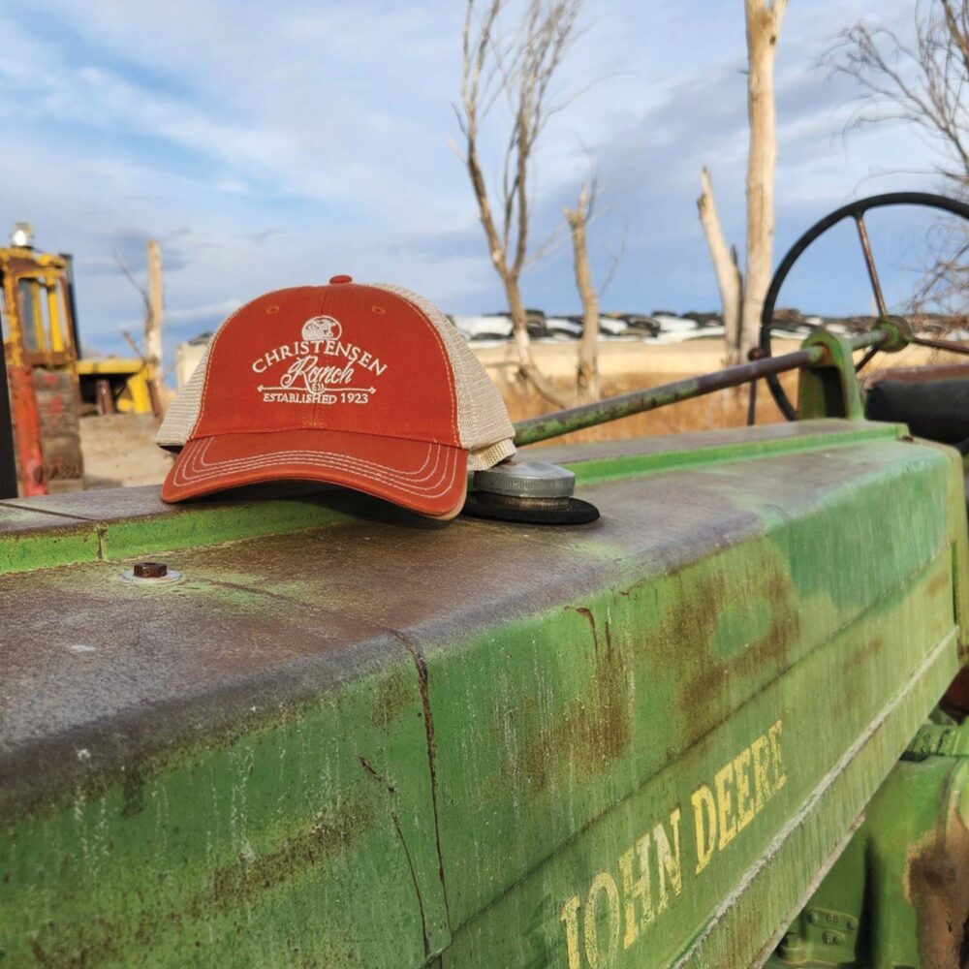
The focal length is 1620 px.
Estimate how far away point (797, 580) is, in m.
1.05
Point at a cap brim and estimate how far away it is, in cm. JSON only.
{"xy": [325, 463], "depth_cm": 86.3}
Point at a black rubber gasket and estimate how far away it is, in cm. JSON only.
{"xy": [531, 512], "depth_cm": 94.0}
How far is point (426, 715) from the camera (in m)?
0.70
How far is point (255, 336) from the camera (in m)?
0.93
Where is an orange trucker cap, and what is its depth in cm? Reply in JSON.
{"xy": [337, 401], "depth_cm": 89.0}
